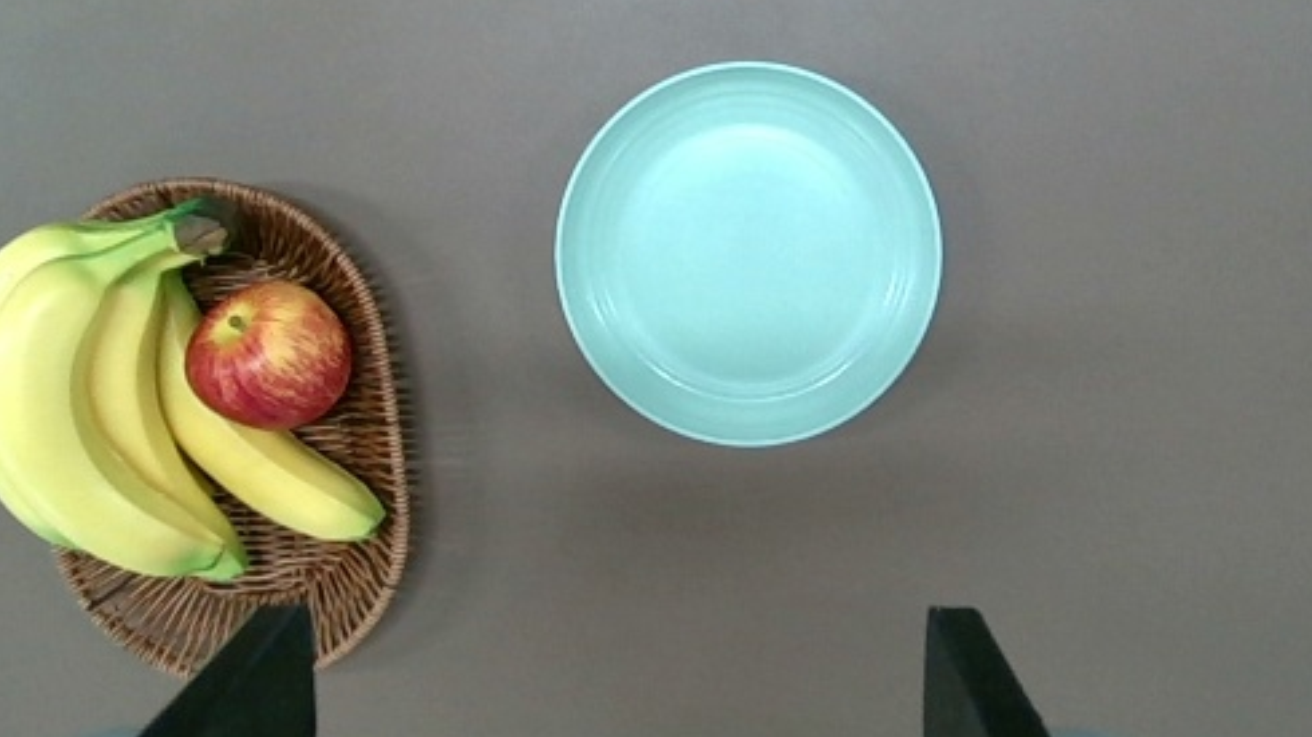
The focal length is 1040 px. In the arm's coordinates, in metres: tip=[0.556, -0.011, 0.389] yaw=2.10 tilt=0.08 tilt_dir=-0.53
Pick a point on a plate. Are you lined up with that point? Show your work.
Plate: pixel (748, 231)
Going straight down, the gripper lands at: (724, 259)
Error right in the picture: about 0.012 m
Error up in the picture: about 0.015 m
Picture right, in the arm's axes = (cos(yaw), sin(yaw)) = (cos(2.10), sin(2.10)) = (-0.505, 0.863)
Picture up, in the arm's axes = (-sin(yaw), cos(yaw)) = (-0.863, -0.505)
Move = error right * picture right + error up * picture up = 0.012 * (-0.505, 0.863) + 0.015 * (-0.863, -0.505) = (-0.019, 0.003) m
Target = tip + move = (0.556, -0.011) + (-0.019, 0.003) = (0.537, -0.008) m
Distance to move = sqrt((-0.019)^2 + 0.003^2) = 0.019 m
Lined up (within 0.02 m)? 0.019 < 0.02, so yes
